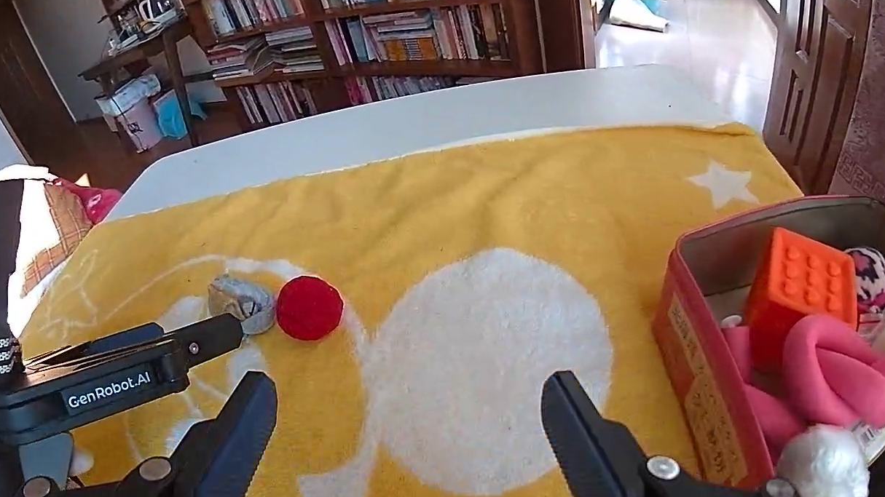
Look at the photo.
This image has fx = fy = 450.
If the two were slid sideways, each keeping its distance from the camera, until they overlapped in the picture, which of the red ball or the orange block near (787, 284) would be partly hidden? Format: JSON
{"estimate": "the red ball"}
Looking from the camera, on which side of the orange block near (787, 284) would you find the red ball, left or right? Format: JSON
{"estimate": "left"}
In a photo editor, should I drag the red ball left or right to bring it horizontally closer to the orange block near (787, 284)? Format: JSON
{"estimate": "right"}
